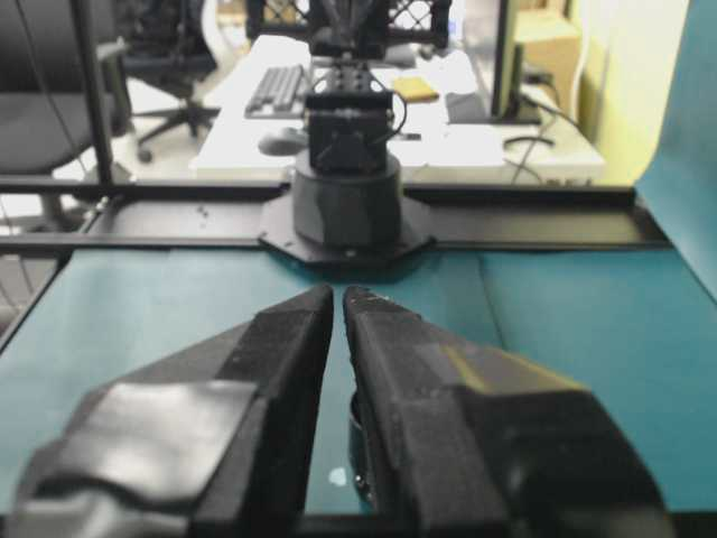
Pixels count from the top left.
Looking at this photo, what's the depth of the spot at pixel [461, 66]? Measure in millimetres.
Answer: Approximately 1704mm.
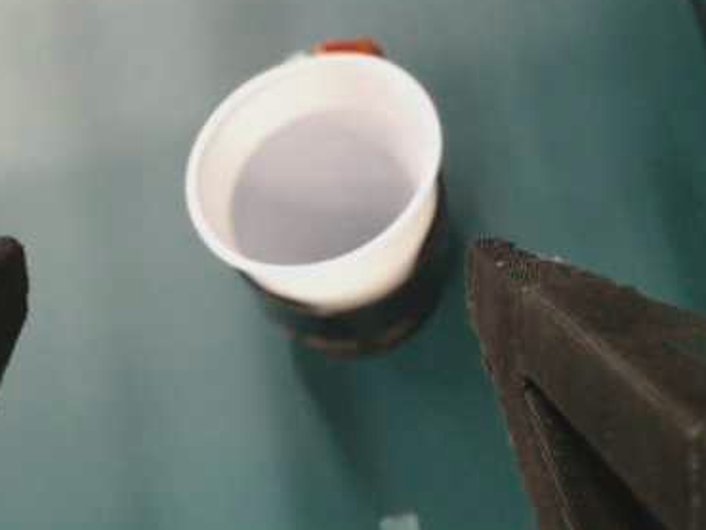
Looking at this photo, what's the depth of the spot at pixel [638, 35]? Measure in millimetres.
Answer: Approximately 461mm.
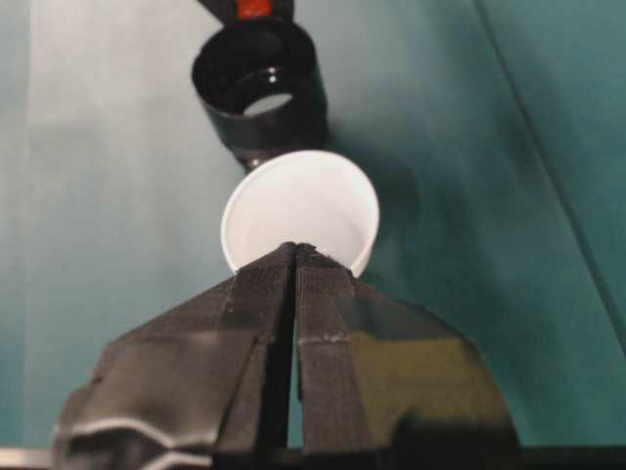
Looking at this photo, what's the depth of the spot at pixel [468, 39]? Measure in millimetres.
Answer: Approximately 415mm.
